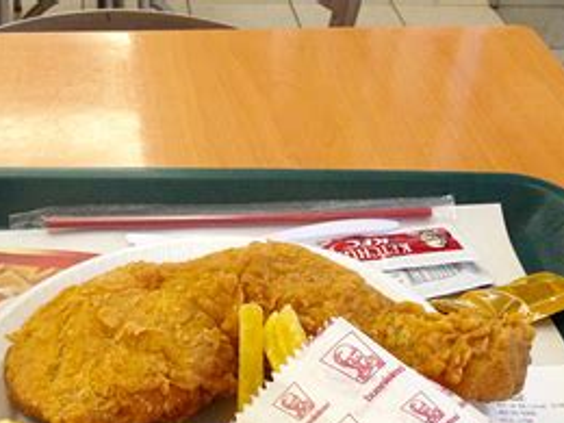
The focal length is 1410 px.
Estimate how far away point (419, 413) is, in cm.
51.7
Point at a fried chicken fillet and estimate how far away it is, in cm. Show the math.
Pixel: (194, 326)
Edges: (7, 352), (523, 322)
Span in pixels = sqrt((523 - 7)^2 + (352 - 322)^2) = 517 px
Actual span ≈ 21.0 cm
Distance = focal length * actual span / span in pixels = 1410 * 21.0 / 517 = 57.3 cm
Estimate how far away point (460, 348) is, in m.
0.561
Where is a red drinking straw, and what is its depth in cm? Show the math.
Pixel: (218, 220)
Edges: (44, 224), (430, 211)
Span in pixels = sqrt((430 - 44)^2 + (224 - 211)^2) = 386 px
Actual span ≈ 19.4 cm
Distance = focal length * actual span / span in pixels = 1410 * 19.4 / 386 = 70.9 cm
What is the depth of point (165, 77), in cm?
84.4
